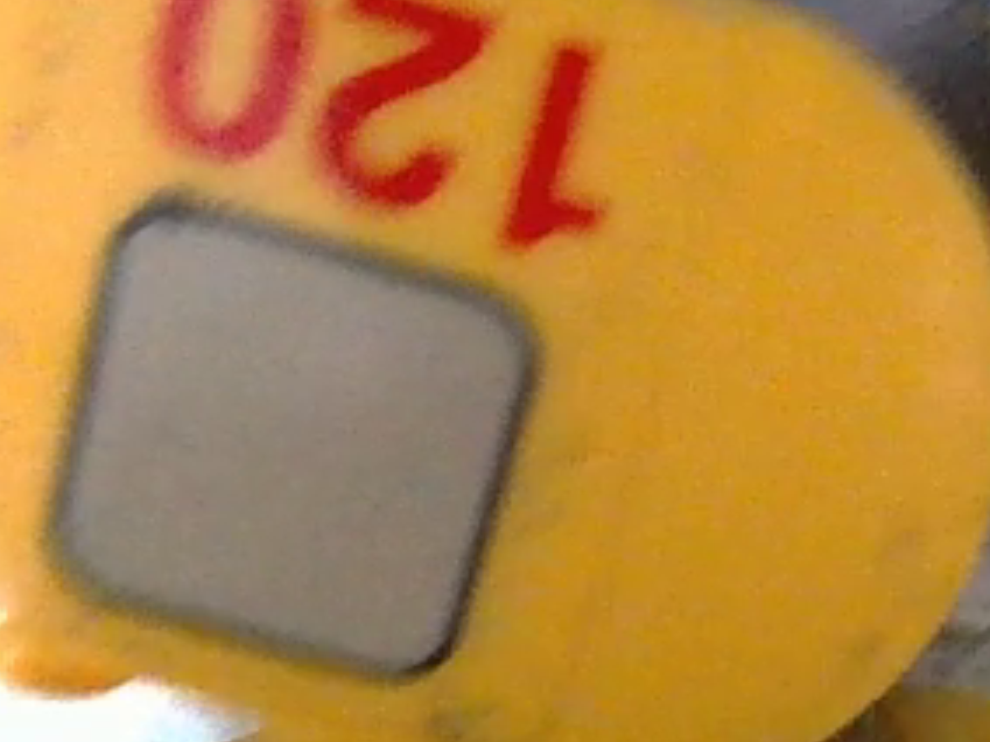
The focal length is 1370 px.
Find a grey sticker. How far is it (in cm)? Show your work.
Pixel: (292, 428)
Endpoints: (81, 379), (495, 506)
Apparent size = sqrt((495 - 81)^2 + (506 - 379)^2) = 433 px
Physical size ≈ 1.8 cm
Distance from the camera = focal length * physical size / apparent size = 1370 * 1.8 / 433 = 5.7 cm
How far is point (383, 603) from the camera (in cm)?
6.0
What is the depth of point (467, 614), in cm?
6.0
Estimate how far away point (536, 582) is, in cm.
6.0
